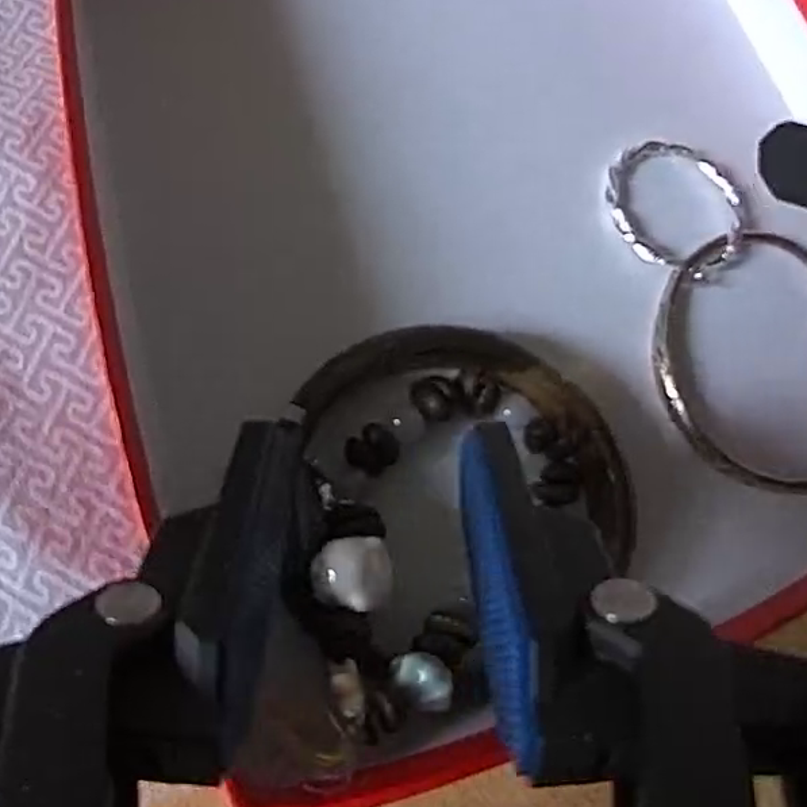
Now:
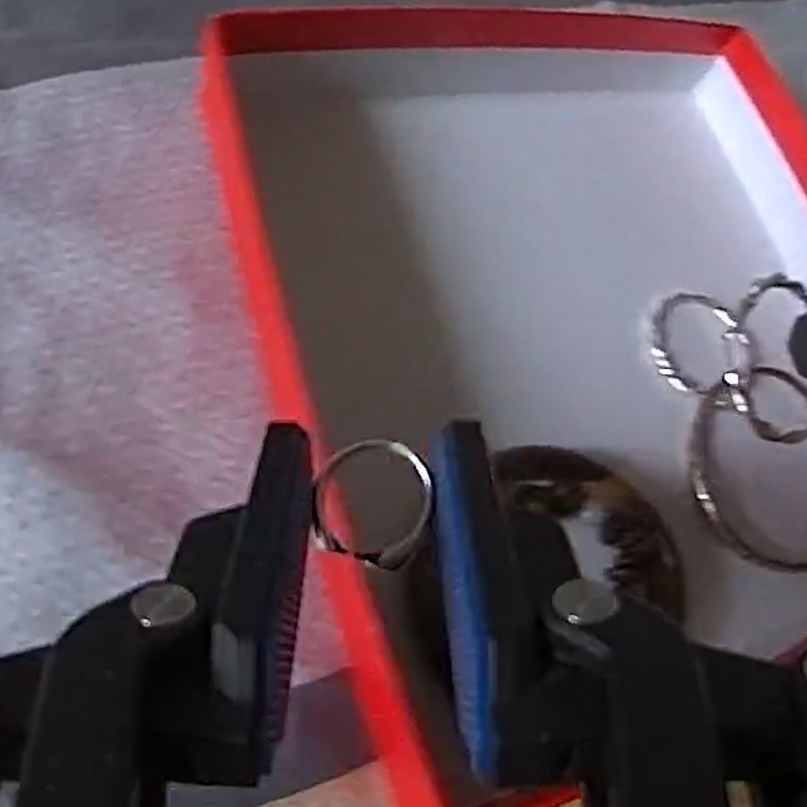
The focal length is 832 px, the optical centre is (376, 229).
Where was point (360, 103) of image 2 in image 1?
out of view
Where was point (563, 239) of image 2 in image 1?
[497, 81]
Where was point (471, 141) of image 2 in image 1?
out of view
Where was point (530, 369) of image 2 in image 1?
[443, 234]
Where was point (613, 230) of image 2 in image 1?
[564, 70]
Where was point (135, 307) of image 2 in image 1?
out of view
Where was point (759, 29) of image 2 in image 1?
out of view
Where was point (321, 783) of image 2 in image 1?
hidden
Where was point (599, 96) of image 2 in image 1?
out of view
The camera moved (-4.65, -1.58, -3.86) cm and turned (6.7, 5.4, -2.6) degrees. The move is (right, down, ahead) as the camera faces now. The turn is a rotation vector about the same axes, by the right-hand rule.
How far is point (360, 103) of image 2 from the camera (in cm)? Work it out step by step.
Same point in image 1: out of view, so can't triangulate
Estimated depth ≈ 26.0 cm
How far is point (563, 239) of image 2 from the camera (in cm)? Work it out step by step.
Same point in image 1: (497, 81)
Lens distortion: small
Corrected for the turn = (497, 81) rotated by (-6.7, -5.4, 2.6) degrees = (421, 184)
Disparity in x = 421 − 563 = -142 px
Pixels from centre = 421 − 376 = 45 px
Depth = (focal length × move right − pixels from centre × move ahead) ÷ disparity = (832 × (-4.65) − 45 × (-3.86)) ÷ (-142) = (-3868.8 − (-173.7)) ÷ (-142) = -3695.1 ÷ (-142) = 26.0 cm
